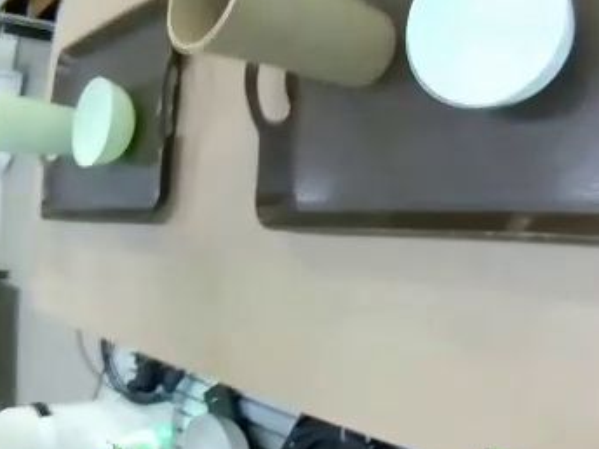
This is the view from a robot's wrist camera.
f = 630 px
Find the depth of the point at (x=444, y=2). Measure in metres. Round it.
Somewhere near 0.39 m.
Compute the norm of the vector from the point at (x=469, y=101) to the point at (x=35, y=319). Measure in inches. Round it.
Approximately 139 in.
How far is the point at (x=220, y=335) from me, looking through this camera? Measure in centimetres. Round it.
Around 63 cm.
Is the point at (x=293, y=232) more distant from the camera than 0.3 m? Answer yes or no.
Yes.
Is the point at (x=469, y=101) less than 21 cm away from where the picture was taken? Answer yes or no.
No.
